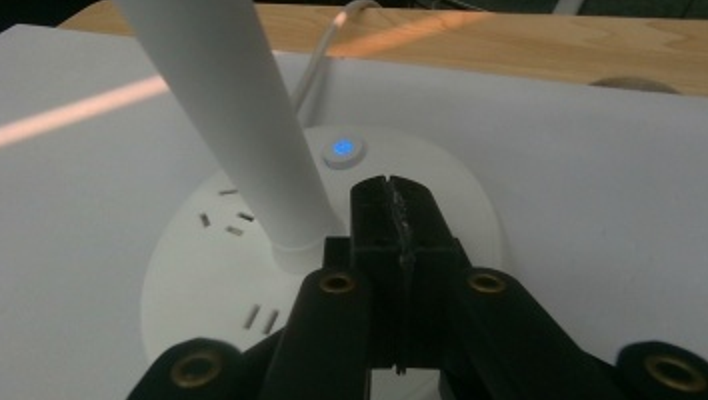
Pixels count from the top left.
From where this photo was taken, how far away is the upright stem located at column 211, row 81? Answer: 82 millimetres
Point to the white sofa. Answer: There isn't a white sofa in this view.
